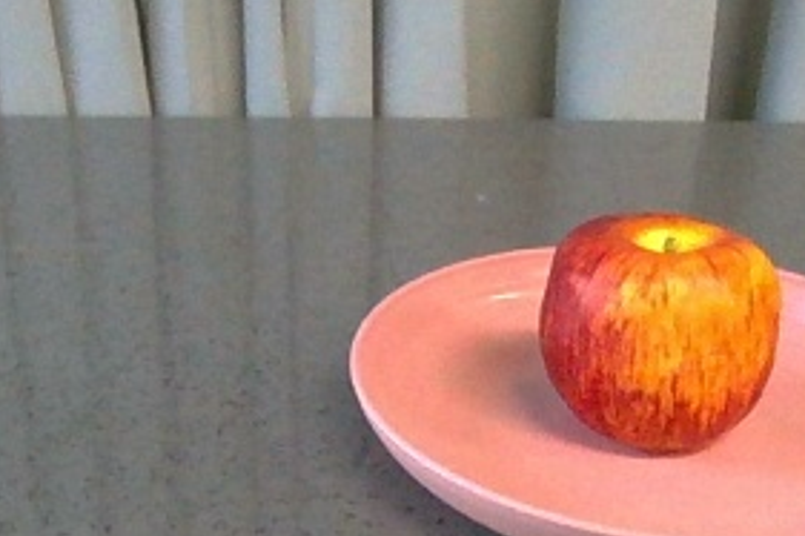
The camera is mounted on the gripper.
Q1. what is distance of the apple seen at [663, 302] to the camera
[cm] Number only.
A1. 31.8

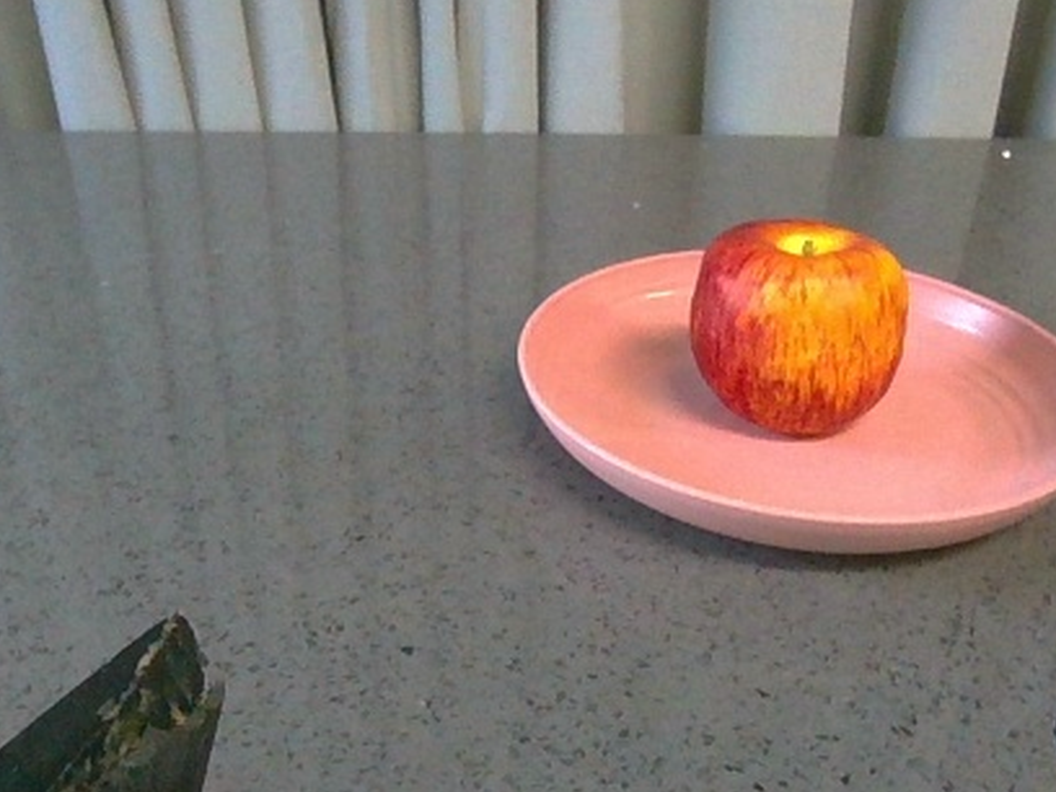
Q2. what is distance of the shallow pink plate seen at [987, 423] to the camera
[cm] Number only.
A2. 35.5

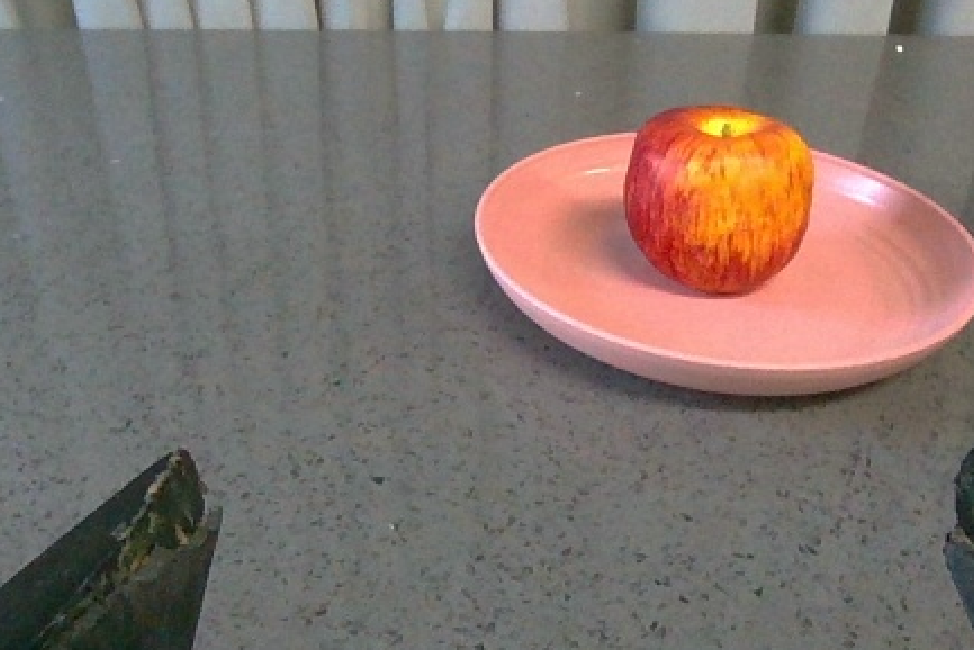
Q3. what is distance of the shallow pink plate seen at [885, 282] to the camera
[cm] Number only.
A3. 35.5

